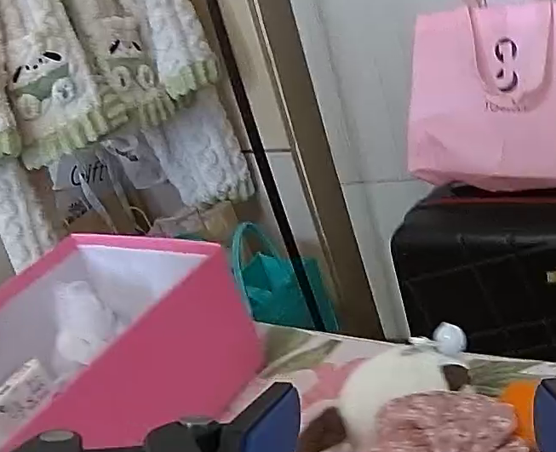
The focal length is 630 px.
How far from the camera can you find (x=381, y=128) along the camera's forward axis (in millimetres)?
1119

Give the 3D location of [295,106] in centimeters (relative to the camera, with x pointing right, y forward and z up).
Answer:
(3.5, 137.5, 25.9)

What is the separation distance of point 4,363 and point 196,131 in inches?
36.92

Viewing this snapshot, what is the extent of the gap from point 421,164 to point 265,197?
64.2 centimetres

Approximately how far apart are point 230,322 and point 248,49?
97.0 centimetres

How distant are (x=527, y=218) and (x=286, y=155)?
676 millimetres

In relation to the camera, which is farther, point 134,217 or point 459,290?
point 134,217

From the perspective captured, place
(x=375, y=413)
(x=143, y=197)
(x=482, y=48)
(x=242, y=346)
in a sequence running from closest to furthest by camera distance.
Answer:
1. (x=375, y=413)
2. (x=242, y=346)
3. (x=482, y=48)
4. (x=143, y=197)

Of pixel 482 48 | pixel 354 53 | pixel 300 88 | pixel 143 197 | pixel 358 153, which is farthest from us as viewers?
pixel 143 197

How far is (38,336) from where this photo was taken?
55.9cm

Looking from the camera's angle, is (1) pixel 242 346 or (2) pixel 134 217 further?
(2) pixel 134 217

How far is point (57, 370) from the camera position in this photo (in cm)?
57.3

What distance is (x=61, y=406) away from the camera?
0.353 metres

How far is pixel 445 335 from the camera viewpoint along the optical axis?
0.366m

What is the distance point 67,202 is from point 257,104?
0.635 m

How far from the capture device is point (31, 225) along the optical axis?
1.184 meters

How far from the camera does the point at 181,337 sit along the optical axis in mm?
433

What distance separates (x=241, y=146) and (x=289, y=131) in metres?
0.148

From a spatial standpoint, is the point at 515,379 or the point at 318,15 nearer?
the point at 515,379

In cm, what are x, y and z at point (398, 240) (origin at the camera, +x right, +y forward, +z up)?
(18.2, 94.9, -2.2)

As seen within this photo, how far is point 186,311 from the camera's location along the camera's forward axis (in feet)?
1.428

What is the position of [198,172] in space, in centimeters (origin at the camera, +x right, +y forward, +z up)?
(-18.2, 144.0, 12.1)

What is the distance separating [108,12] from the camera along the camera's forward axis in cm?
119.0
